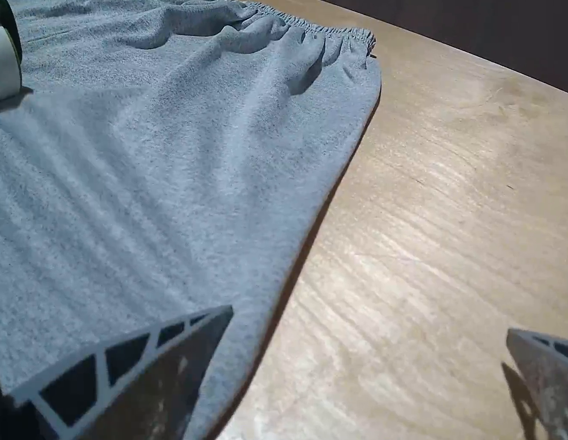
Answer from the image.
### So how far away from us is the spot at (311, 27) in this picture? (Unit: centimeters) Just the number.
34.4

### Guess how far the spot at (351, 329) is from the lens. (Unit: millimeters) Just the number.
125

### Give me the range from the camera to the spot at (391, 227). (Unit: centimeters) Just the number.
16.5

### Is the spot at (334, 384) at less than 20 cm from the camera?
yes

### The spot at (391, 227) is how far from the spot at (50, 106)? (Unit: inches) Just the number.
7.0

